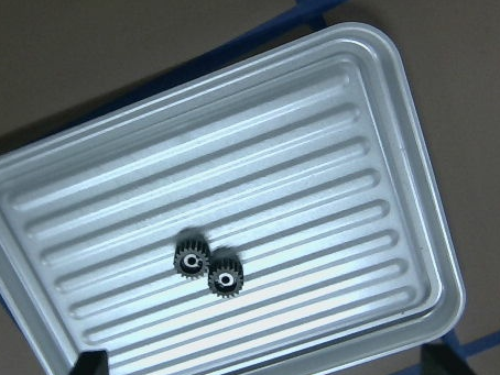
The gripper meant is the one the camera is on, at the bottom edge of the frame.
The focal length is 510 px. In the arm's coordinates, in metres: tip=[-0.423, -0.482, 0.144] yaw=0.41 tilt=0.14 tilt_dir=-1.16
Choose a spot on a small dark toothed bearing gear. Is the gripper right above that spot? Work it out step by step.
Small dark toothed bearing gear: at (225, 267)
Spot straight below the gripper: (243, 211)
Gap right in the picture: about -0.012 m
Gap up in the picture: about -0.032 m
Picture right, in the arm's axes = (cos(yaw), sin(yaw)) = (cos(0.41), sin(0.41)) = (0.917, 0.399)
Picture up, in the arm's axes = (-sin(yaw), cos(yaw)) = (-0.399, 0.917)
Move = gap right * picture right + gap up * picture up = -0.012 * (0.917, 0.399) + (-0.032) * (-0.399, 0.917) = (0.002, -0.034) m
Goal = tip + move = (-0.423, -0.482) + (0.002, -0.034) = (-0.421, -0.516) m
Distance to move = sqrt(0.002^2 + (-0.034)^2) = 0.034 m
Lined up (within 0.02 m)? 0.034 >= 0.02, so no
